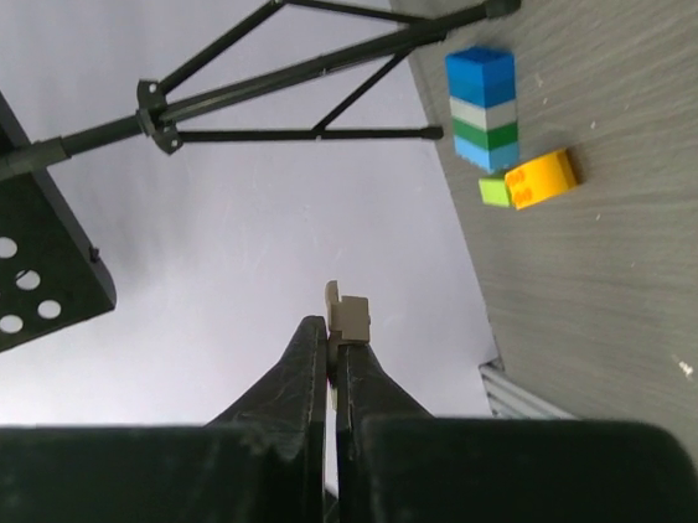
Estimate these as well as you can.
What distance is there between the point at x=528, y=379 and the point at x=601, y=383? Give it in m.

approximately 0.158 m

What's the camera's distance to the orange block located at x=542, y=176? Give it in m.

approximately 0.417 m

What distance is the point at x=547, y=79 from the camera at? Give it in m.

approximately 0.421 m

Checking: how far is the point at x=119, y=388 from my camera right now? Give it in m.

approximately 0.677 m

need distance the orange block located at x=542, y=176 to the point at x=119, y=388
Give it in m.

approximately 0.562 m

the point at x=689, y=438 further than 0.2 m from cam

yes

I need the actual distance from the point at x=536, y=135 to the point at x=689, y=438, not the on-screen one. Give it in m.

approximately 0.270 m

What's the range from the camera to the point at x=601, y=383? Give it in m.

approximately 0.498 m

